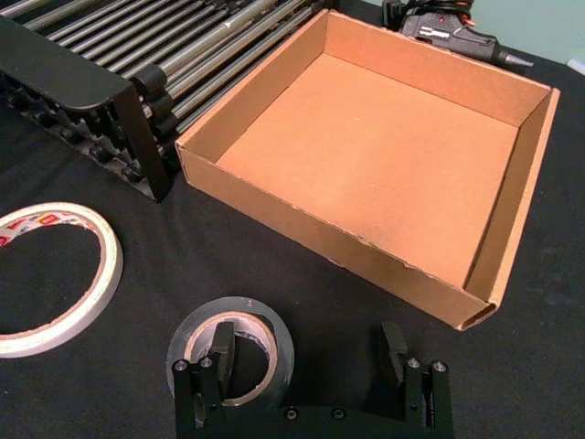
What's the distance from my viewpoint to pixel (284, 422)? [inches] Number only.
4.6
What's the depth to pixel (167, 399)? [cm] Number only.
17.8
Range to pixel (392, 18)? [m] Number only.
0.358
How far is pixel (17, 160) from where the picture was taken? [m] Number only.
0.260
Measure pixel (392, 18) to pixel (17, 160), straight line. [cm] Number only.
35.4
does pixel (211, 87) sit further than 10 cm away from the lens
yes
